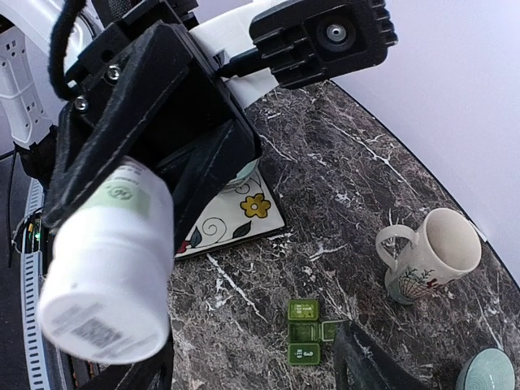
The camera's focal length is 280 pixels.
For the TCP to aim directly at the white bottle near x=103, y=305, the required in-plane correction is 2.4 cm left and 5.5 cm up.
